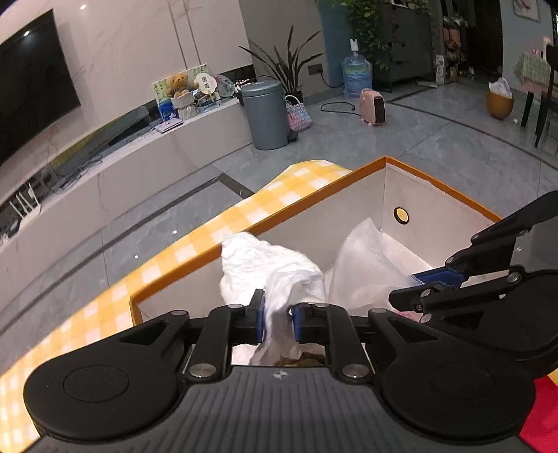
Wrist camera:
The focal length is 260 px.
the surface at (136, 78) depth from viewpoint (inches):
44.1
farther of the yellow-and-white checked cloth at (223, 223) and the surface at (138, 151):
surface at (138, 151)
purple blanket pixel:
Not found
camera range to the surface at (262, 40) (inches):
56.1
